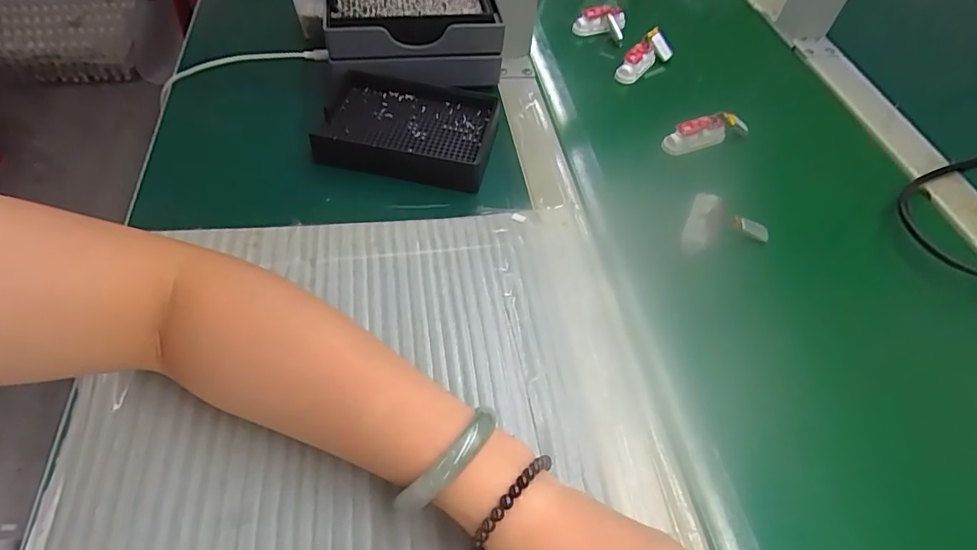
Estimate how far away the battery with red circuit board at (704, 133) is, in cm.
46.9
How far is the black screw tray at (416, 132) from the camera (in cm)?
43.5
